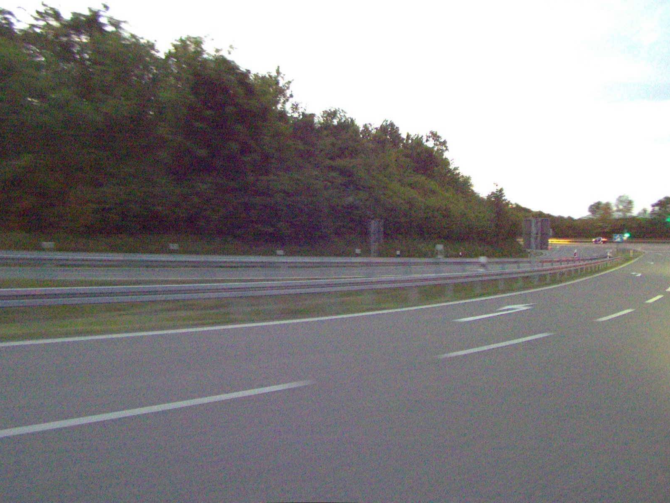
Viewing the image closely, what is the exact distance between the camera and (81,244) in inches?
774

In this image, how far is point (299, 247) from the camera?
91.5 feet

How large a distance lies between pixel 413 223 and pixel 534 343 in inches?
1267

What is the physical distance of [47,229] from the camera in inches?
802

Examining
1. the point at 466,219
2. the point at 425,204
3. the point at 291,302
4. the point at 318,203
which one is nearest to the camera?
the point at 291,302

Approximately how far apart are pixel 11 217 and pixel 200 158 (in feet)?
32.0

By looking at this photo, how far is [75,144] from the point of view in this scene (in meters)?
20.8

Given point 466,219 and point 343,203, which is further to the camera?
point 466,219

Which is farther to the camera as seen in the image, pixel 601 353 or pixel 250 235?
pixel 250 235

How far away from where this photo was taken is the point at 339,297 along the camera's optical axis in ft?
42.3

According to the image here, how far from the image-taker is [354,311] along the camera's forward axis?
36.9 feet

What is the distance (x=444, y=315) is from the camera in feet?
33.6

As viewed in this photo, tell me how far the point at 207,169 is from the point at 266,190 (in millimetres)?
5342

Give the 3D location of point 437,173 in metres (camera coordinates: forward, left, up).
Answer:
(57.51, -14.06, 10.33)

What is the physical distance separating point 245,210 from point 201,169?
4.56 m

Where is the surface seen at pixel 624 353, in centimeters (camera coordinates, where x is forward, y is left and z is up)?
(666, -452, -153)

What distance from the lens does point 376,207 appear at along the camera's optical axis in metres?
34.7

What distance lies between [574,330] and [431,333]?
296 centimetres

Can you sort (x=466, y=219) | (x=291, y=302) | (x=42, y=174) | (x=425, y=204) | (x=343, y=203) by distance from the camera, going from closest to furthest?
(x=291, y=302), (x=42, y=174), (x=343, y=203), (x=425, y=204), (x=466, y=219)

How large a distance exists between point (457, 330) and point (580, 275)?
22481mm

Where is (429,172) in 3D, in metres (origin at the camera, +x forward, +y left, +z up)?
(59.60, -13.41, 10.87)

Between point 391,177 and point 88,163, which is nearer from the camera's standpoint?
point 88,163

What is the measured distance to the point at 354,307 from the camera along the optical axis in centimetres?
1218
